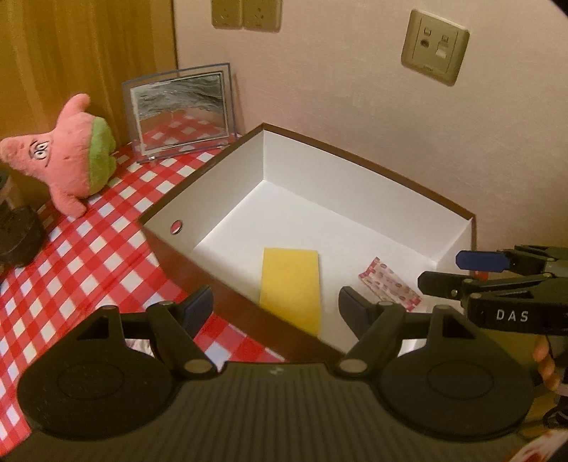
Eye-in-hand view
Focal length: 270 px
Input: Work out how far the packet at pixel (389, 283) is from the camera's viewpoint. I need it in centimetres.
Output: approximately 33.2 centimetres
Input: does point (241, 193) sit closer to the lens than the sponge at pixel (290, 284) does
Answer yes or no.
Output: no
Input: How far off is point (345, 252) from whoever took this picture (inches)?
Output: approximately 14.9 inches
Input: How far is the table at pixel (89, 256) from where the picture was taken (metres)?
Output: approximately 0.349 metres
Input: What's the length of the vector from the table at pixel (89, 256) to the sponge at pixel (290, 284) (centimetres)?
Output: approximately 32.2 centimetres
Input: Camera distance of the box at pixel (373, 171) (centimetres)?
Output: approximately 33.6 centimetres
